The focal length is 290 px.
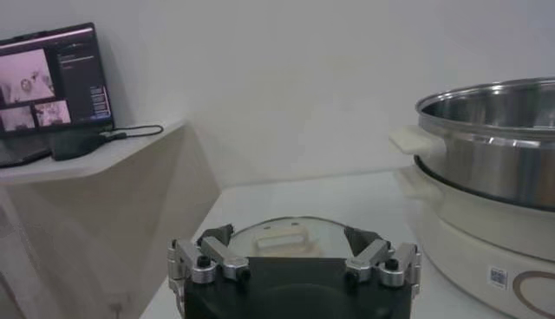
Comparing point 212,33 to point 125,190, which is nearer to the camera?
point 212,33

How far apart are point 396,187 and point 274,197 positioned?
273 mm

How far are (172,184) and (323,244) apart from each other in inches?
19.79

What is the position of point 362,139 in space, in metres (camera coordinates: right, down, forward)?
(0.205, -0.050, 0.695)

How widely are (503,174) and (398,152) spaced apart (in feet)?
1.444

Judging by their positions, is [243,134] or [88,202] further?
[88,202]

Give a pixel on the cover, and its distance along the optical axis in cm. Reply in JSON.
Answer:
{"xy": [282, 238], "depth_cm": 41.3}

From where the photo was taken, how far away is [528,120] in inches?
16.70

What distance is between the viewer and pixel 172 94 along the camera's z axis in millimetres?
719

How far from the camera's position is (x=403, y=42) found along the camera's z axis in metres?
0.617

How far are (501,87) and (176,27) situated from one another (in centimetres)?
65.6

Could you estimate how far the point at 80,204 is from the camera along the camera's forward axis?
0.867m

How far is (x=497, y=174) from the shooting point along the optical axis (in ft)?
0.875

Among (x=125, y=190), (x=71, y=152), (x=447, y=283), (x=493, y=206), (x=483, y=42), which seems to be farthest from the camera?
(x=125, y=190)

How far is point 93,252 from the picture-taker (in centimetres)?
92.5

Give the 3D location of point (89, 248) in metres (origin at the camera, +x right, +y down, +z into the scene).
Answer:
(-0.617, 0.286, 0.921)

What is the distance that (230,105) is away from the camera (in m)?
0.709

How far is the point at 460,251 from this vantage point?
0.332 metres
